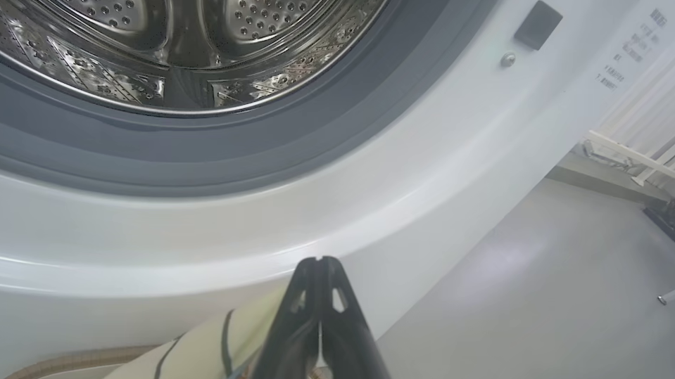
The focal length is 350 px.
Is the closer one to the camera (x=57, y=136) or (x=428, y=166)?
(x=57, y=136)

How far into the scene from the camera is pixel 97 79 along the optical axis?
41.6 centimetres

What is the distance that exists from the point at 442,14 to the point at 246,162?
0.436 feet

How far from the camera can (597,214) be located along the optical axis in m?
1.565

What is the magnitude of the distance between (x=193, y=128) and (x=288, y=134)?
0.077 m

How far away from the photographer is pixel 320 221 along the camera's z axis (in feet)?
0.861

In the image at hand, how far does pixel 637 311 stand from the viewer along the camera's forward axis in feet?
3.378

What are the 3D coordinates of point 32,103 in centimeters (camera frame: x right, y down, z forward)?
(-17.3, -4.9, 19.1)

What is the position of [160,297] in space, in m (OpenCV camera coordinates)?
(-0.130, 0.079, 0.241)

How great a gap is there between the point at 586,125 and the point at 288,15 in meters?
0.409

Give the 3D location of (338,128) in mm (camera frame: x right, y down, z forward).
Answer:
(1, -36, 212)

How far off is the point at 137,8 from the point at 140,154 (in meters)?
0.359

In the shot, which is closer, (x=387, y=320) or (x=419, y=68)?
(x=419, y=68)

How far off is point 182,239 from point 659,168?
100.89 inches

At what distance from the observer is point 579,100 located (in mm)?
231

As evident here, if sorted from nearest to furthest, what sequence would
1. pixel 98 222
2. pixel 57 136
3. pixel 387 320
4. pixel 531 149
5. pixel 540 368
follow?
1. pixel 57 136
2. pixel 98 222
3. pixel 531 149
4. pixel 387 320
5. pixel 540 368

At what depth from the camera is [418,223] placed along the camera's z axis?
0.272 metres

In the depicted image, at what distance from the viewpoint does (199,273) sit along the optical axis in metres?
0.251

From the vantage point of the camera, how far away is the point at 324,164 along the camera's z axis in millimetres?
232

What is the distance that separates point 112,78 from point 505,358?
0.807 m

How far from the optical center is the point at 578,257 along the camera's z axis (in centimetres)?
112.5

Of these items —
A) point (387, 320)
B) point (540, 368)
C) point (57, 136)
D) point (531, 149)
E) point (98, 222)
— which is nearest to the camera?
point (57, 136)

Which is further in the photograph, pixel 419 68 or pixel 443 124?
pixel 443 124
